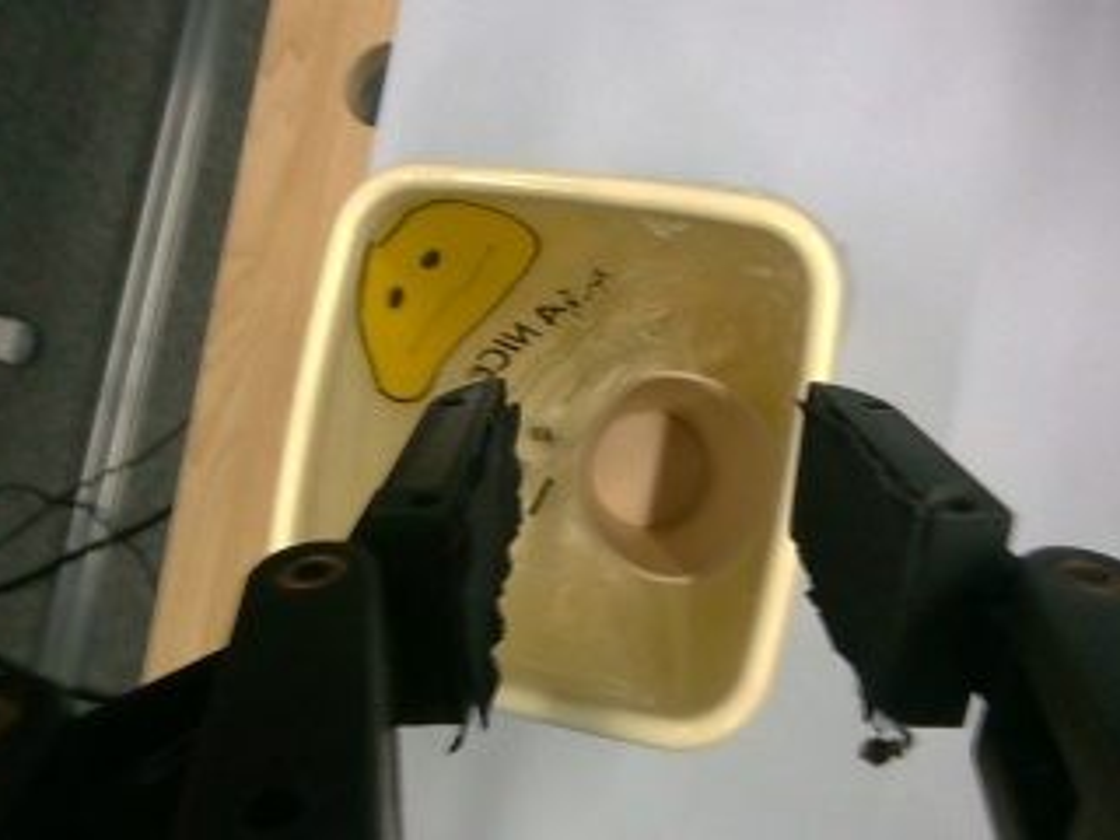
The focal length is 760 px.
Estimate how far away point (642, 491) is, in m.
0.342
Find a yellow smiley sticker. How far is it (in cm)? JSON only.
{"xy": [446, 264], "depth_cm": 27.8}
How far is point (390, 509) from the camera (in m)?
0.077
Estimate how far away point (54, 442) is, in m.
1.291
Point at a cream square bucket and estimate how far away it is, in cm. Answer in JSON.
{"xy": [638, 295], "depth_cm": 30.4}
